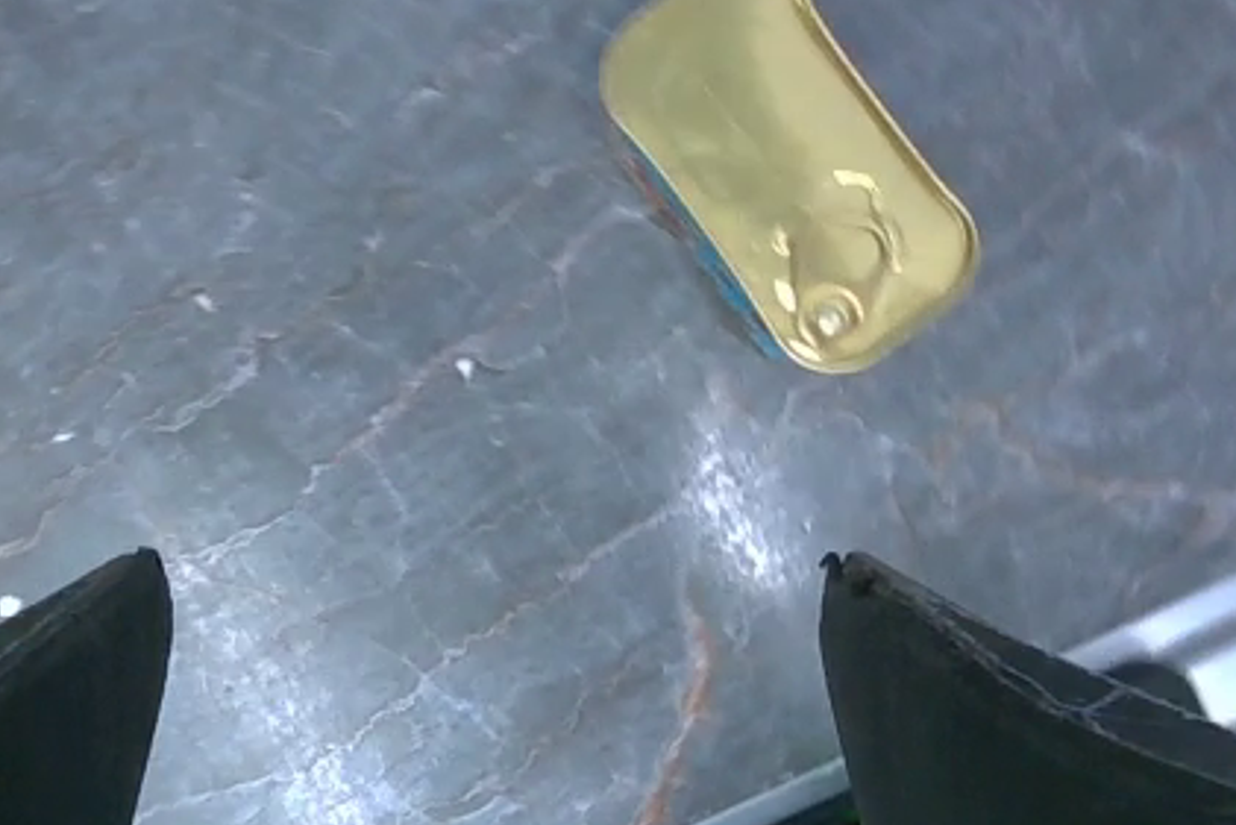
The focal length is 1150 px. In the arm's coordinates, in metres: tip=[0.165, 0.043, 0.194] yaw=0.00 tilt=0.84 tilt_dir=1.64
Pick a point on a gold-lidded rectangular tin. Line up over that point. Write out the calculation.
Gold-lidded rectangular tin: pixel (829, 230)
Spot straight below the gripper: (546, 490)
Error right in the picture: about 0.071 m
Error up in the picture: about 0.067 m
Picture right, in the arm's axes = (cos(yaw), sin(yaw)) = (cos(0.00), sin(0.00)) = (1.000, 0.000)
Picture up, in the arm's axes = (-sin(yaw), cos(yaw)) = (0.000, 1.000)
Move = error right * picture right + error up * picture up = 0.071 * (1.000, 0.000) + 0.067 * (0.000, 1.000) = (0.071, 0.067) m
Target = tip + move = (0.165, 0.043) + (0.071, 0.067) = (0.236, 0.110) m
Distance to move = sqrt(0.071^2 + 0.067^2) = 0.098 m
Lined up to begin with (within 0.02 m)? 0.098 >= 0.02, so no
